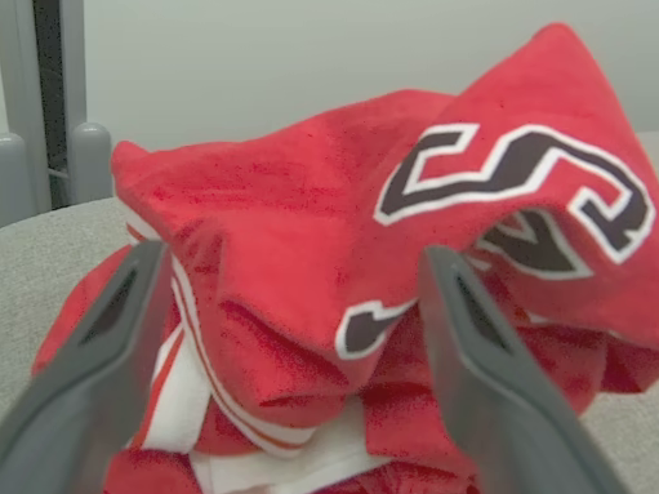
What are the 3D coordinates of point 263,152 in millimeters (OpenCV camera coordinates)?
(-21, -30, 200)

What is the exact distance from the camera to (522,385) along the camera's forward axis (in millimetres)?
78

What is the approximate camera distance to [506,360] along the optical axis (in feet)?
0.268

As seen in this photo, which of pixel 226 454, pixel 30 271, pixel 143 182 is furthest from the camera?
pixel 30 271

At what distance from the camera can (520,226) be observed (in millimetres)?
131

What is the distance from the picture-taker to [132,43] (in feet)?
1.893

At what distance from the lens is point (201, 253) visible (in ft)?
0.567

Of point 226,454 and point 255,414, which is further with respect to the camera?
point 226,454

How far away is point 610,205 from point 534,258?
1.8cm

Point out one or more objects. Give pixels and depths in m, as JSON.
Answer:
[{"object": "striped red garment", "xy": [511, 196], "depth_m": 0.124}]

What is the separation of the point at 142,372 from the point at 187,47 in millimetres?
572

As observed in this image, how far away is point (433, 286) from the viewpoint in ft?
0.323

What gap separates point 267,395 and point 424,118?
85mm

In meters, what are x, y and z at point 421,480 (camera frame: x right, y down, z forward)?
(0.025, 0.065, 0.179)

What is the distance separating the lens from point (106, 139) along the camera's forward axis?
2.047ft

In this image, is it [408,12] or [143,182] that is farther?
[408,12]

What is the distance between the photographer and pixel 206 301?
16.8 cm

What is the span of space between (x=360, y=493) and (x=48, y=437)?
0.420 feet
